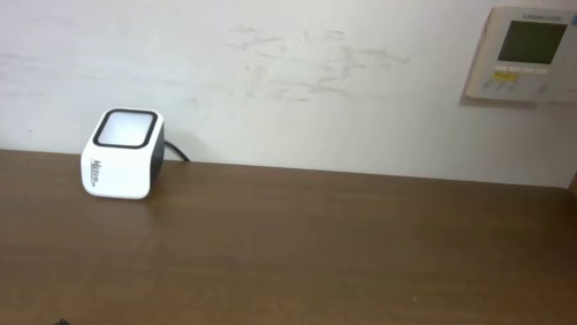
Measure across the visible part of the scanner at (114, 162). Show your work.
Physical size ≈ 14.1 cm
Opposite edges: (84, 188), (164, 122)
Apparent size = sqrt((164 - 84)^2 + (188 - 122)^2) = 104 px
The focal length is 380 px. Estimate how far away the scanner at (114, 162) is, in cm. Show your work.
Distance = focal length * physical size / apparent size = 380 * 14.1 / 104 = 51.5 cm
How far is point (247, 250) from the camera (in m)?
0.419
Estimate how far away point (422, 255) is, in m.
0.439
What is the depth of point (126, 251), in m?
0.401
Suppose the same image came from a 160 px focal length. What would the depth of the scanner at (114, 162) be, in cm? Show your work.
Distance = focal length * physical size / apparent size = 160 * 14.1 / 104 = 21.7 cm
